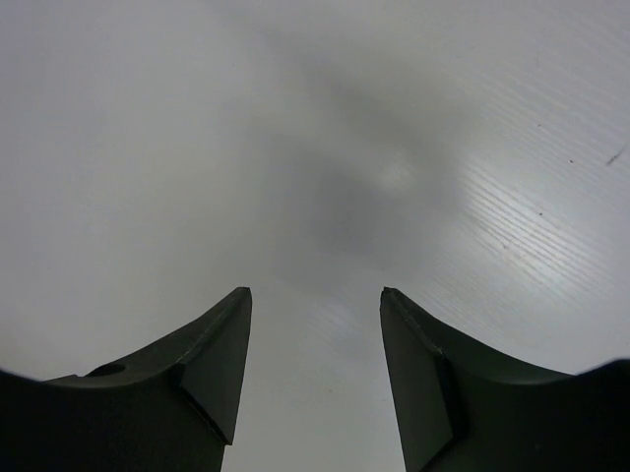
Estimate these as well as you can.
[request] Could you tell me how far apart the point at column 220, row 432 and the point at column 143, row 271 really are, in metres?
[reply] 0.255m
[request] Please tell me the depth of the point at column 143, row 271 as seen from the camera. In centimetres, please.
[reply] 32.3cm
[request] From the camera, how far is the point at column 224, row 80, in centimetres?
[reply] 27.3cm
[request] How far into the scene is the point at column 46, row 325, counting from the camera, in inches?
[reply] 14.4in
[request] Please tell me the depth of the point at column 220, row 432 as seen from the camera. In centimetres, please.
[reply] 10.1cm
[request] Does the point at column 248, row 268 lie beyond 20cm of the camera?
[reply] yep
